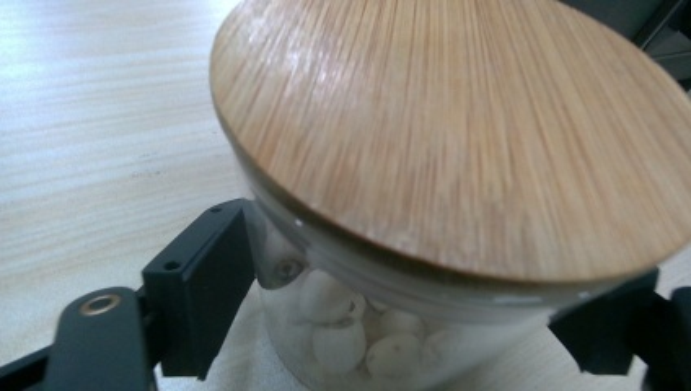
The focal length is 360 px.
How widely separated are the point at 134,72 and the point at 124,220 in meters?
0.09

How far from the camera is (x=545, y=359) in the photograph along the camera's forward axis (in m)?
0.10

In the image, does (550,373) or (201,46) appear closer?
(550,373)

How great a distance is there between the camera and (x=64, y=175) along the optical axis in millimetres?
134

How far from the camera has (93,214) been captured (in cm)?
12.6

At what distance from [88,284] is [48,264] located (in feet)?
0.05

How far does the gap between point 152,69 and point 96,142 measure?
56 mm

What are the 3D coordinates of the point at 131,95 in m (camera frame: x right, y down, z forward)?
(-0.102, -0.048, 0.168)

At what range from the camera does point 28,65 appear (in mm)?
171

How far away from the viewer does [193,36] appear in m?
0.21

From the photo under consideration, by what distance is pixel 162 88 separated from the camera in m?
0.17

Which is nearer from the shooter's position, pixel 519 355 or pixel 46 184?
pixel 519 355

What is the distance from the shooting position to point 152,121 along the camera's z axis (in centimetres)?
15.9

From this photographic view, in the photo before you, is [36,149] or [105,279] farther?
[36,149]

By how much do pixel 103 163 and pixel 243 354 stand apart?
3.81 inches

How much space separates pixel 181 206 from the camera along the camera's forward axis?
0.436ft

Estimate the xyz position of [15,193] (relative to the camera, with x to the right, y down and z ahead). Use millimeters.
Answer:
(-120, -1, 127)

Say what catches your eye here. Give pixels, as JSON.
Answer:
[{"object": "lid", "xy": [455, 129]}]
